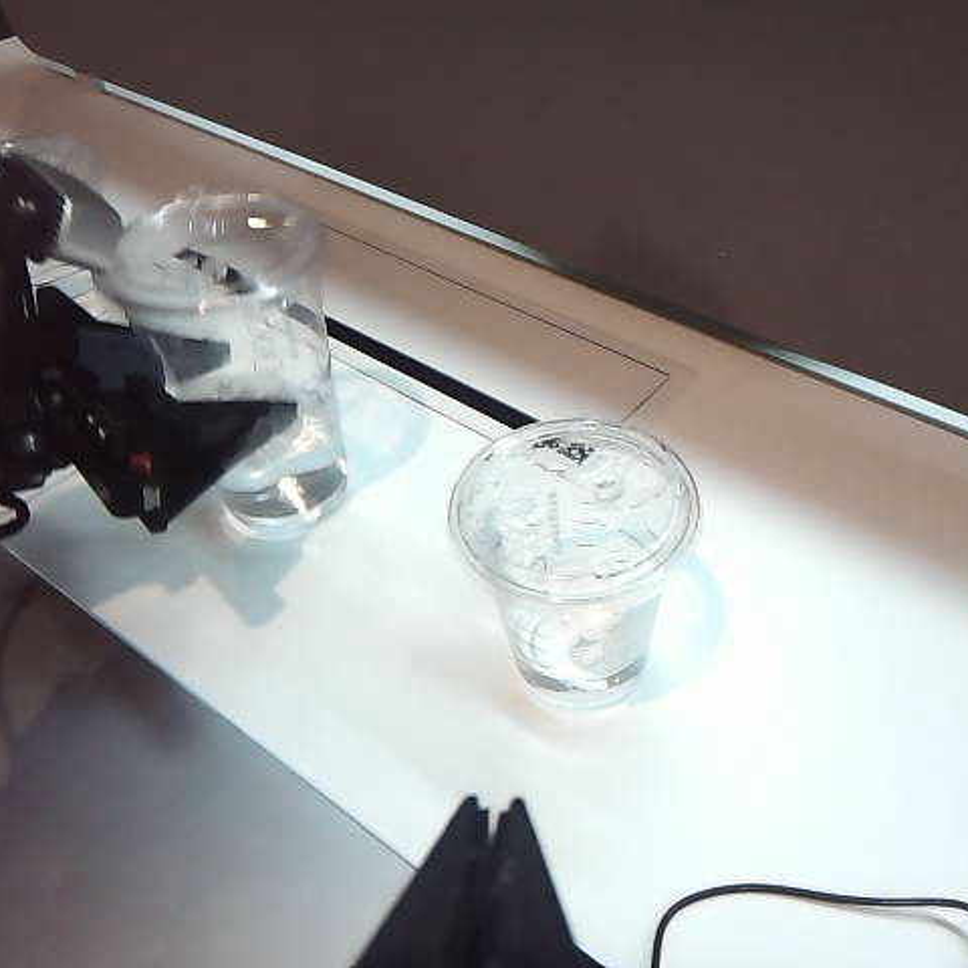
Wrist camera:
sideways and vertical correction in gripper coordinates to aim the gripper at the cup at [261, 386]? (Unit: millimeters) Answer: 141 mm to the left and 96 mm down
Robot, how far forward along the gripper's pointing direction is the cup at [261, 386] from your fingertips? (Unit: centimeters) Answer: 30.5 cm
